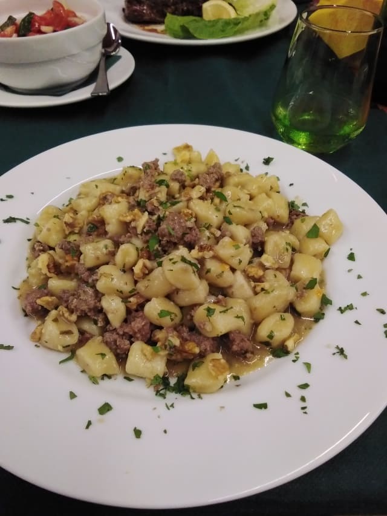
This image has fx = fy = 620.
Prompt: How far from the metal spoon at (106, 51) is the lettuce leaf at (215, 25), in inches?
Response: Just about 5.3 inches.

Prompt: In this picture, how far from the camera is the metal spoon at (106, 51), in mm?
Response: Its depth is about 661 millimeters.

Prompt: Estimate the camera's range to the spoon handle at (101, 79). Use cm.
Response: I'd estimate 62.1 centimeters.

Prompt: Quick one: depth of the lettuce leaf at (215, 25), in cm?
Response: Somewhere near 70.6 centimeters.

